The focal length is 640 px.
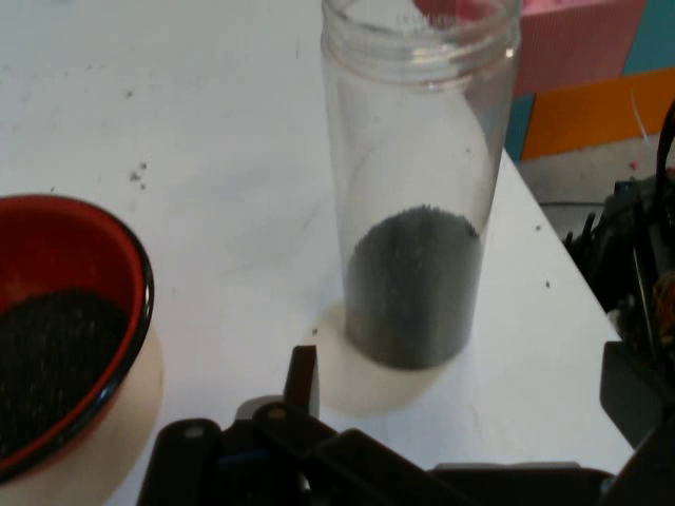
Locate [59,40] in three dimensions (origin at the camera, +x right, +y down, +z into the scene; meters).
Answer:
(-0.228, -0.176, 0.530)

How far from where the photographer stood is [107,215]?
0.31 m

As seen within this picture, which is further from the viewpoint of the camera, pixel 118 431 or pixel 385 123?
pixel 118 431

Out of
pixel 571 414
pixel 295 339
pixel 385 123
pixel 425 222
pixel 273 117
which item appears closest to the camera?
pixel 385 123

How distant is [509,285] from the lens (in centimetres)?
33.5

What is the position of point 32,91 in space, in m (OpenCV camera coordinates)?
(-0.230, -0.123, 0.486)

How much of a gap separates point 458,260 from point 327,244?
128 mm

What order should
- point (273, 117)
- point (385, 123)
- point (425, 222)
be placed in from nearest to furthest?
point (385, 123)
point (425, 222)
point (273, 117)

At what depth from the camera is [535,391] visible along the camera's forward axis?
0.29m

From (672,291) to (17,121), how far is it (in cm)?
58.0

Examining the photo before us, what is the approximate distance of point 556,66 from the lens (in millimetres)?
1049

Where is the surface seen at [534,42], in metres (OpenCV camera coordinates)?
(0.308, -0.331, 1.004)

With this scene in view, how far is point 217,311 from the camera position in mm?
339

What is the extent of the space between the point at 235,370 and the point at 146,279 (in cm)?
6.7

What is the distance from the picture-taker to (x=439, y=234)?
233 mm

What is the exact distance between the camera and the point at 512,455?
0.905 feet

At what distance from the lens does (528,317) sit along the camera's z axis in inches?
12.65

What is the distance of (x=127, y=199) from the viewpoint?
402 millimetres

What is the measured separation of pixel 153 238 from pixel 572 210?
3.015ft

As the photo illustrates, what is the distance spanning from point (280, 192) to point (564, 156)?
3.109 ft

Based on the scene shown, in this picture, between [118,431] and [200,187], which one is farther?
[200,187]

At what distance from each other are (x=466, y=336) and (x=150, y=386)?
6.12 inches

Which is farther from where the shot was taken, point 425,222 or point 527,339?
point 527,339
